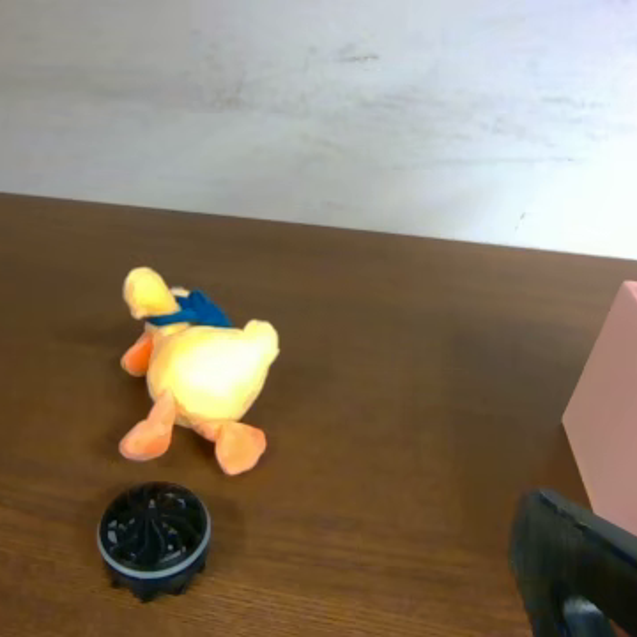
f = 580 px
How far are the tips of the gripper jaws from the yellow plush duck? 9.0 inches.
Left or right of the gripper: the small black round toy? Left.
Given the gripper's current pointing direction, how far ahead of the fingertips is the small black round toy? 4.7 inches.
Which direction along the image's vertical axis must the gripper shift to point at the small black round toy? Down.
